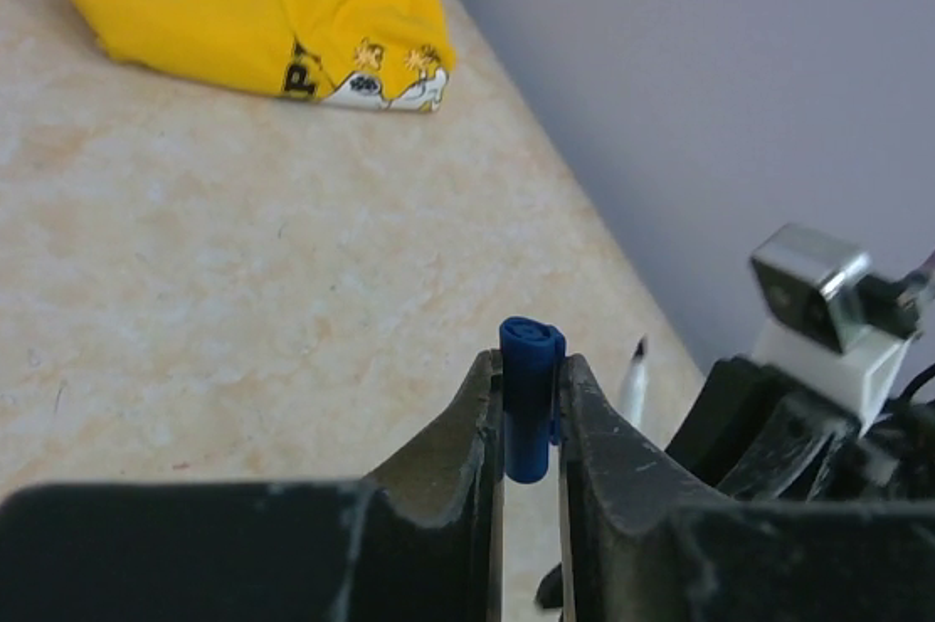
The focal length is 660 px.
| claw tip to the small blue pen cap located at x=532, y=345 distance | 0.014 meters |
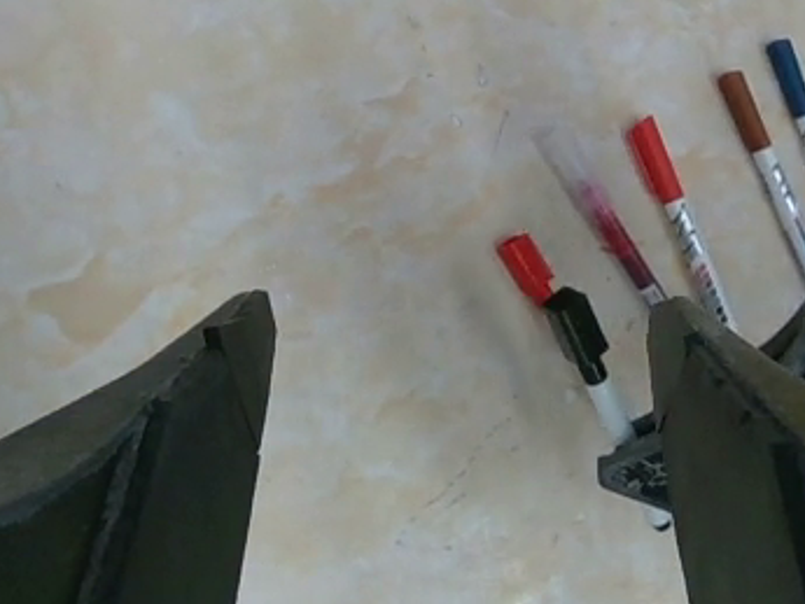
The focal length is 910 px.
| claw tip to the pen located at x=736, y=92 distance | 0.340 meters |
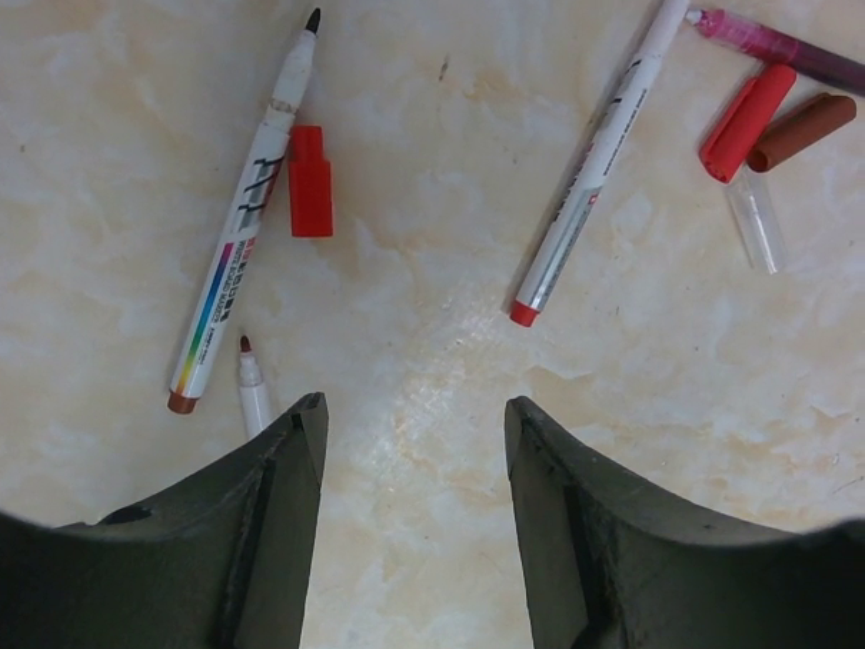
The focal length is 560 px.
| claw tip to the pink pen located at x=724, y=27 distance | 0.167 meters |
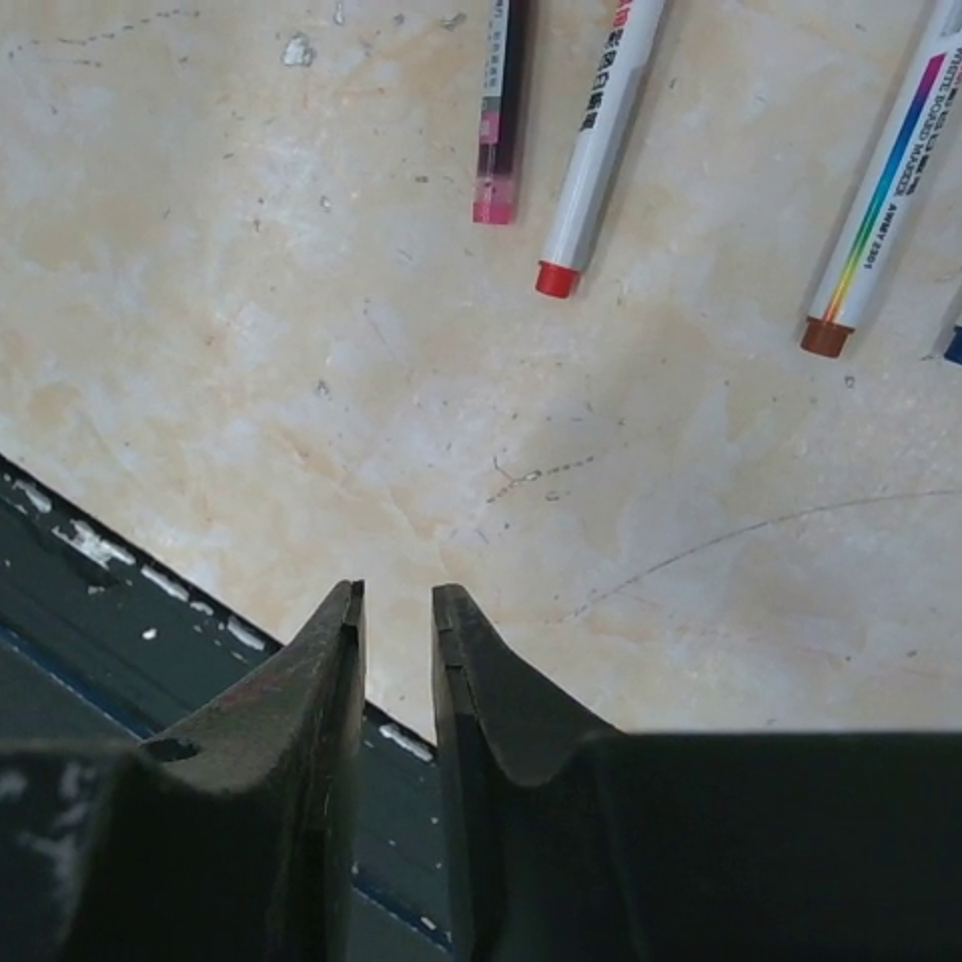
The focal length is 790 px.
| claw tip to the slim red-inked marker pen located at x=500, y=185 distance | 0.107 meters |
